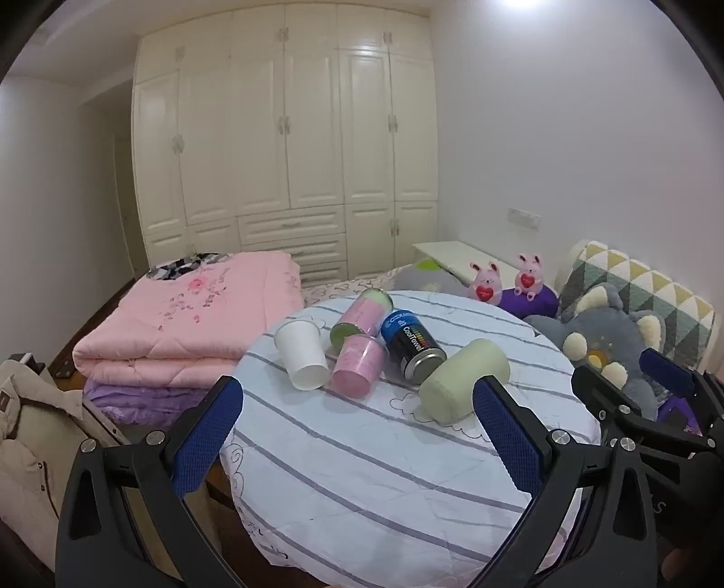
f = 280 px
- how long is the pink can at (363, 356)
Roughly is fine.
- 3 in.
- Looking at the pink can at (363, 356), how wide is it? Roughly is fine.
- 2 in.
